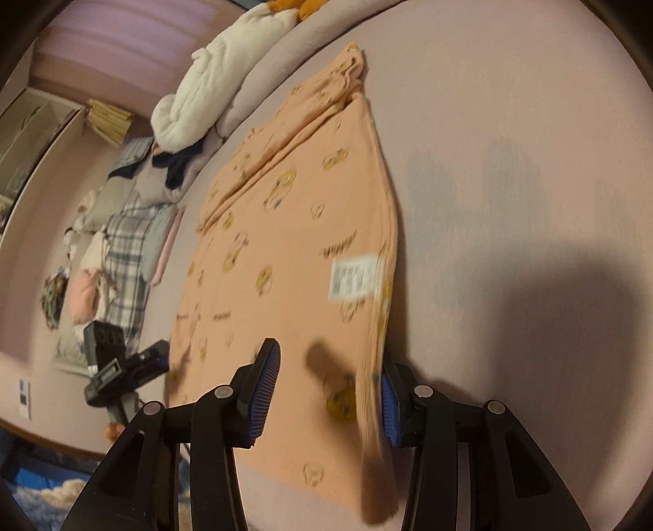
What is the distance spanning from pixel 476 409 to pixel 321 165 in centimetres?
18.7

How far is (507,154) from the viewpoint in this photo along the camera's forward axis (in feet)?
0.271

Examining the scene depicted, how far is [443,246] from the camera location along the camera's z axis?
99mm

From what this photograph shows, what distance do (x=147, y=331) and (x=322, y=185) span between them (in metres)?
0.767

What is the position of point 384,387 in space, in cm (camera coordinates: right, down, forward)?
(2.2, 4.1, 8.7)

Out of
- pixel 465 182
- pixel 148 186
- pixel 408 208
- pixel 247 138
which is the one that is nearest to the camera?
pixel 465 182

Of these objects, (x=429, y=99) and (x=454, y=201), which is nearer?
(x=454, y=201)

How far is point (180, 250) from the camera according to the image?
0.530 m

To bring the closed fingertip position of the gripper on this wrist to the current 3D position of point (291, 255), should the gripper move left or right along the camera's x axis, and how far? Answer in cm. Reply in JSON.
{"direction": "left", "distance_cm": 2.6}

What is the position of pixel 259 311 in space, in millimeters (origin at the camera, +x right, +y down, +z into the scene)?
(-49, 22, 178)

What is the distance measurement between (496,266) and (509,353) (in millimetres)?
33

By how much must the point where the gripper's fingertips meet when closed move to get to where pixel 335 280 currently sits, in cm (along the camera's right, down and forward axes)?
(0.3, -3.7, 0.5)

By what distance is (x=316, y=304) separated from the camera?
0.452 feet

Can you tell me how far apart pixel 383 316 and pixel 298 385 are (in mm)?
63

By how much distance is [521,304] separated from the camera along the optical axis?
6.9 centimetres

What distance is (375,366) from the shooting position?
0.306 ft

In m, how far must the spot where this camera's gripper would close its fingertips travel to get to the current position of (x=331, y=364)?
0.013

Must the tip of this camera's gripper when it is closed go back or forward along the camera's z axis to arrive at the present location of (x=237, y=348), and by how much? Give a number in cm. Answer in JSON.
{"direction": "forward", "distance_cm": 5.5}

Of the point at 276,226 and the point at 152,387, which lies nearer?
the point at 276,226

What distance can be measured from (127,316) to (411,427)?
3.272 ft

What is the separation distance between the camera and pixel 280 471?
116 millimetres

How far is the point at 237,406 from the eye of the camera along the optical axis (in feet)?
0.233

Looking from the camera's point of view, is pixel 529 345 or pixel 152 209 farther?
pixel 152 209

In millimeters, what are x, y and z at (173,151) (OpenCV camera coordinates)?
(-457, -384, 566)

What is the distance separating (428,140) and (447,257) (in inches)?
2.96

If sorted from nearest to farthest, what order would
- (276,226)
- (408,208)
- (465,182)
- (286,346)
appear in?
(465,182) → (408,208) → (286,346) → (276,226)

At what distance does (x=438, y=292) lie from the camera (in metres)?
0.095
